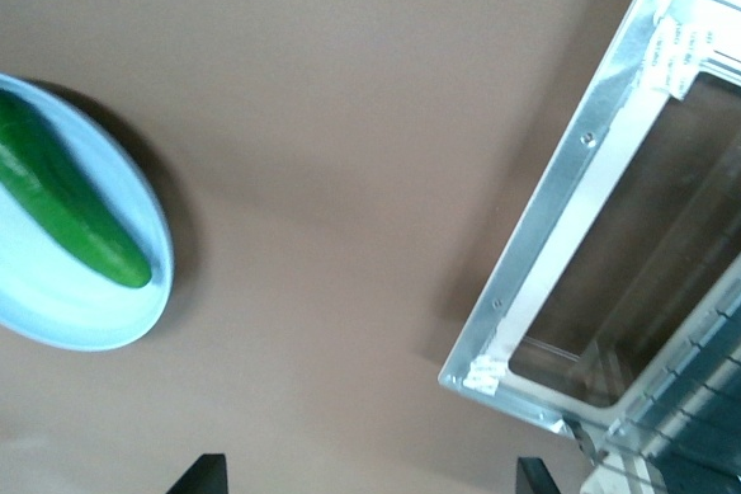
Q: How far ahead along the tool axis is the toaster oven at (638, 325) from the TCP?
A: around 219 mm
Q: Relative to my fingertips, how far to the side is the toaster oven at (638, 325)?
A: right by 182 mm
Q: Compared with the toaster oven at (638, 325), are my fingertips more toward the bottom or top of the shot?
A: bottom
